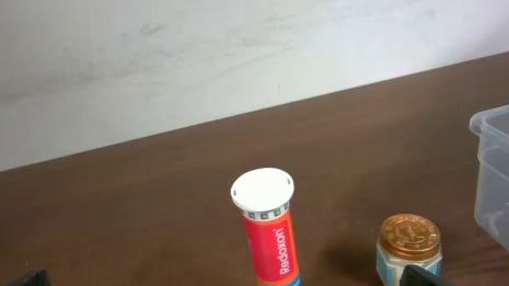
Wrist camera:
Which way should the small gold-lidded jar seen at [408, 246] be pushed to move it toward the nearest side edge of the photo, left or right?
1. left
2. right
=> 2. right
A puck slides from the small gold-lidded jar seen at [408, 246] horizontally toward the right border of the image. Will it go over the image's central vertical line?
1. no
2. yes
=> 1. no
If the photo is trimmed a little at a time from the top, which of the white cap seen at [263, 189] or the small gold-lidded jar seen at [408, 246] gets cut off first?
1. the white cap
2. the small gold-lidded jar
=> 1. the white cap
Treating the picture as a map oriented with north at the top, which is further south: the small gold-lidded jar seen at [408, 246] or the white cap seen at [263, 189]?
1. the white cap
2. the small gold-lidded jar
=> 2. the small gold-lidded jar
